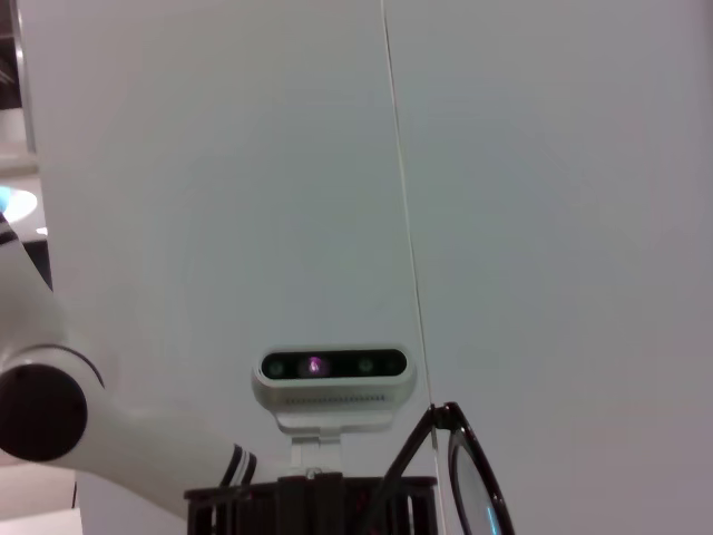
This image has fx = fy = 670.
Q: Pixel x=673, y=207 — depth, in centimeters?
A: 75 centimeters.
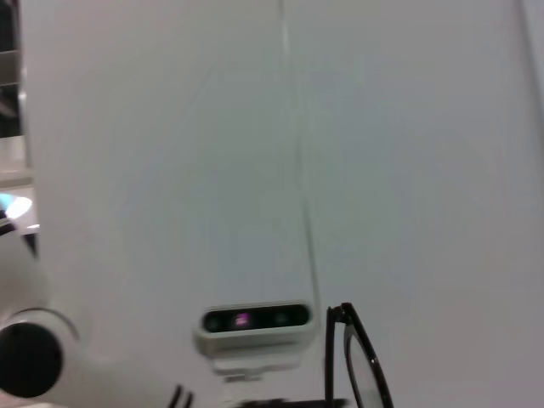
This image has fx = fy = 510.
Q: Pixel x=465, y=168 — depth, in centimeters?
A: 76 centimeters.
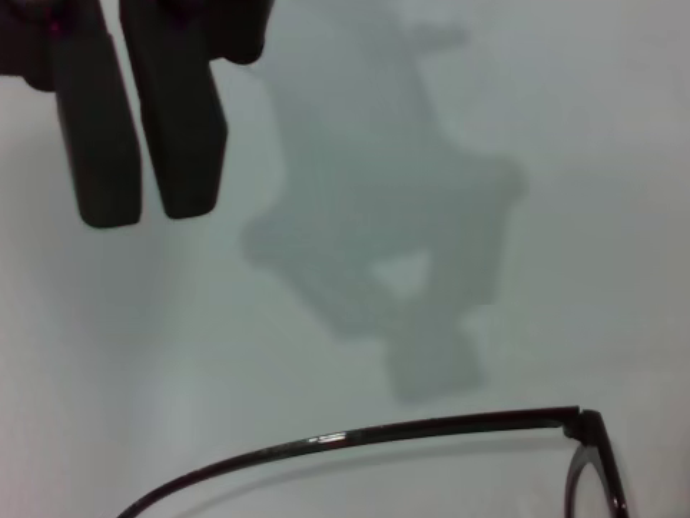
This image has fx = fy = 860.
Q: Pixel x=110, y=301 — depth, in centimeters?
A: 28 centimeters.
